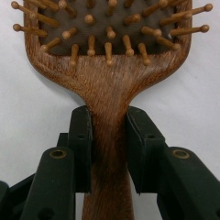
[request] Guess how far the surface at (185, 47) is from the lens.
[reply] 8.9 centimetres
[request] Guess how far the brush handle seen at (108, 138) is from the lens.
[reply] 8.7 centimetres
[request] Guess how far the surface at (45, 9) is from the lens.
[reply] 8.4 centimetres
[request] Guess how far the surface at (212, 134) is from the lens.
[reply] 12.2 centimetres
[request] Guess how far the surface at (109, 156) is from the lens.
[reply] 8.7 centimetres
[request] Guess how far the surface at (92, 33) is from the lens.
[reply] 8.4 centimetres
